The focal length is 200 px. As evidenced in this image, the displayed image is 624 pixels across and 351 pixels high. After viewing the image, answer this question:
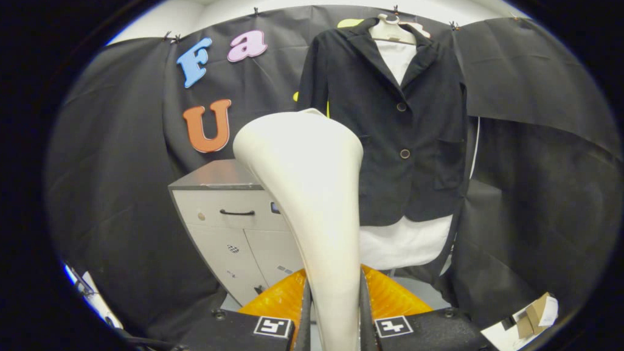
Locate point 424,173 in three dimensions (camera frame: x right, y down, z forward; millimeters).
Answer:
(275, -9, 425)

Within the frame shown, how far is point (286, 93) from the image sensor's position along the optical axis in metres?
0.817

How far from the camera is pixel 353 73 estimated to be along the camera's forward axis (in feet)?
1.272

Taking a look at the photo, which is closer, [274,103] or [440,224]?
[440,224]

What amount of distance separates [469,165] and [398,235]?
752mm

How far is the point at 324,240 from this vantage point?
4.47 inches

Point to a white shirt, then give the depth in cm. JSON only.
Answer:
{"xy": [402, 241], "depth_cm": 46.4}

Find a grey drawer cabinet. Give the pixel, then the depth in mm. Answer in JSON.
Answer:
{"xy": [229, 211], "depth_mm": 516}

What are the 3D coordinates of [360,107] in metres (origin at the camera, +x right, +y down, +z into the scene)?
(0.104, -0.174, 0.403)

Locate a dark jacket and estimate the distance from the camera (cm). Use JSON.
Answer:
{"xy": [412, 138], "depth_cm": 40.5}

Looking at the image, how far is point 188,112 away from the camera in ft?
2.724

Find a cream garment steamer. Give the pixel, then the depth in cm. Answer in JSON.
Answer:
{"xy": [311, 211], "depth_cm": 12.0}

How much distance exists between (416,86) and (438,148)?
187mm

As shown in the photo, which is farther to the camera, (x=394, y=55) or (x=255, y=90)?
(x=255, y=90)

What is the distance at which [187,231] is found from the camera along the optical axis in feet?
1.876

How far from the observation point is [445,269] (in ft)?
3.122

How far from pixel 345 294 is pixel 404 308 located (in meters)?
0.040

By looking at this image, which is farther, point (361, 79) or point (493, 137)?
point (493, 137)

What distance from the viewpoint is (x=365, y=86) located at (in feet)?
1.276

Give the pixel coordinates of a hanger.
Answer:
(393, 28)

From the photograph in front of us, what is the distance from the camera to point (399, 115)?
39.6 cm

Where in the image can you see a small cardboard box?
(533, 317)

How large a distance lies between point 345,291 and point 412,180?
406mm
